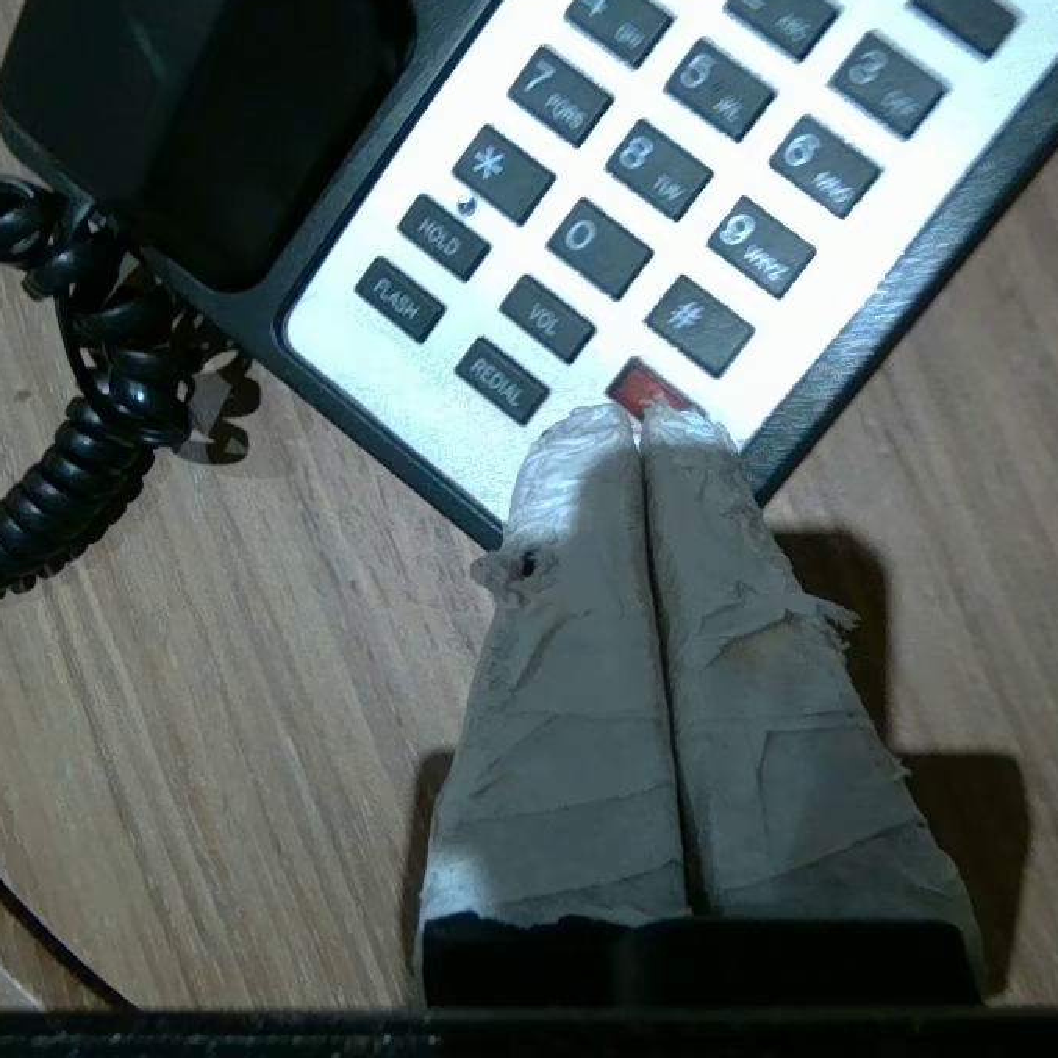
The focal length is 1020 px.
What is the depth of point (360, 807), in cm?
20.3
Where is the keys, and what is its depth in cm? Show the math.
Pixel: (669, 167)
Opposite edges: (622, 144), (695, 198)
Span in the image = √((695 − 622)² + (198 − 144)²) = 91 px
Physical span ≈ 1.4 cm
Distance from the camera = focal length × physical span ÷ span in the image = 1020 × 1.4 ÷ 91 = 15.7 cm
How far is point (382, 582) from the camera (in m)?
0.203
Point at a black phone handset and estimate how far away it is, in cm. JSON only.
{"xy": [200, 89], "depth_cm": 14.4}
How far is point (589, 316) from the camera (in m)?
0.163
